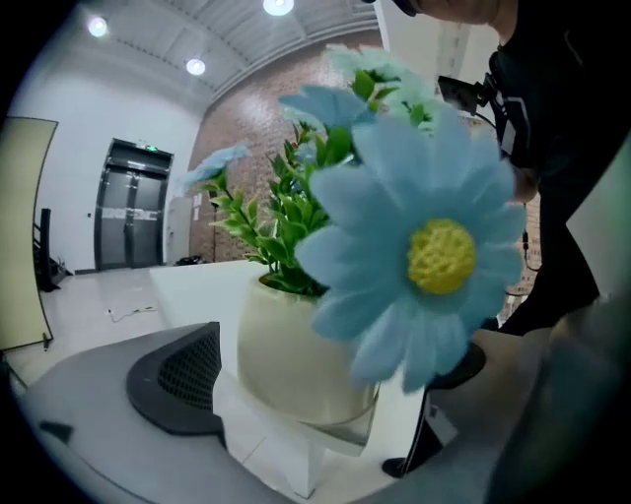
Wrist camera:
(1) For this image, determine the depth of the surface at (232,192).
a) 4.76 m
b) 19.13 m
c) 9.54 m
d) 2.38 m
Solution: d) 2.38 m
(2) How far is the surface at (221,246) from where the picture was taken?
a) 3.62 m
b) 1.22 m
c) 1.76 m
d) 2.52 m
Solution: d) 2.52 m
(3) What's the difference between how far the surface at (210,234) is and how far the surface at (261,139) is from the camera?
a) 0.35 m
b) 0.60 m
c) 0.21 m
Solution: b) 0.60 m
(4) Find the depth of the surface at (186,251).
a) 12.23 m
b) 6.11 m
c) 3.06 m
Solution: c) 3.06 m
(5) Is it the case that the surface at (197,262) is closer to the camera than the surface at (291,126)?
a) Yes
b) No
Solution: b) No
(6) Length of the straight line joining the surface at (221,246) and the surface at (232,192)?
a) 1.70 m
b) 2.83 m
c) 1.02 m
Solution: c) 1.02 m
